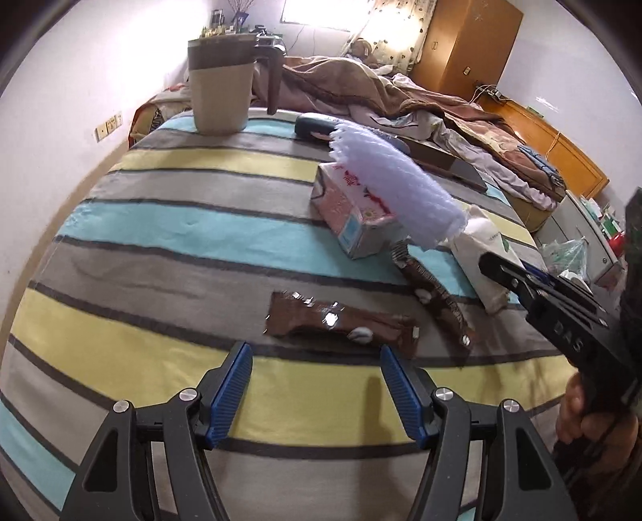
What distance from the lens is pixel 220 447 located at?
0.291 feet

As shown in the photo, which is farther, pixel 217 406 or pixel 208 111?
pixel 208 111

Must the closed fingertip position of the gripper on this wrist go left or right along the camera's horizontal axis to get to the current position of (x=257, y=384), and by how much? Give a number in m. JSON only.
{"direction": "left", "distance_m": 0.030}

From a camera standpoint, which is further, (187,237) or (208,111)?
(208,111)

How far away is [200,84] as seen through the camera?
7.27 inches

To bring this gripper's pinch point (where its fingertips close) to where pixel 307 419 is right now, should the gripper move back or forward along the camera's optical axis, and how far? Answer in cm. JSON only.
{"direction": "back", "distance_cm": 2.5}

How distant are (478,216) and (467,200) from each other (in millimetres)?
124

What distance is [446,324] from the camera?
5.66 inches

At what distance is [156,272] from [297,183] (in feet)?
0.46

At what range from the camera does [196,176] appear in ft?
0.62

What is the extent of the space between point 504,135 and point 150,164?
1.56m

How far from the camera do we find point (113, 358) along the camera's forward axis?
0.10 meters

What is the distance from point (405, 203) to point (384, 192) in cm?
1.6

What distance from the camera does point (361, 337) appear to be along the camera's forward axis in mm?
125

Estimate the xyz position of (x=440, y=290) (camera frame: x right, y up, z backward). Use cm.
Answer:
(8.0, -0.6, -14.7)

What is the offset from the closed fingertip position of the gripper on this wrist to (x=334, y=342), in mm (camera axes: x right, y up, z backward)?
(9, 2, -1)

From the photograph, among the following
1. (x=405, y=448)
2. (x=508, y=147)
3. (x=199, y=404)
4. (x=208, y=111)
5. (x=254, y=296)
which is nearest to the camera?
(x=199, y=404)

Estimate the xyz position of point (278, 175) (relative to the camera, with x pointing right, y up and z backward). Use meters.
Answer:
(-0.037, 0.096, -0.209)

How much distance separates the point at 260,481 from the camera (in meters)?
0.08

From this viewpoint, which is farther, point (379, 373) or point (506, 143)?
point (506, 143)

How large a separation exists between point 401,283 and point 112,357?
18.8 cm

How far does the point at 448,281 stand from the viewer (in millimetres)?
176

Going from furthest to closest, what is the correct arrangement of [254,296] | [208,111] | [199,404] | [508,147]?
[508,147] > [208,111] > [254,296] > [199,404]

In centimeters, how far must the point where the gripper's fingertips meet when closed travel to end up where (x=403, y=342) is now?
4.8

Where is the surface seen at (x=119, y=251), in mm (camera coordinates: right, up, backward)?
(-142, 21, -132)

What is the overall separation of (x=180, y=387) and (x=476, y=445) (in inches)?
6.82

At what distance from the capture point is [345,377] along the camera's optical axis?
12.2 cm
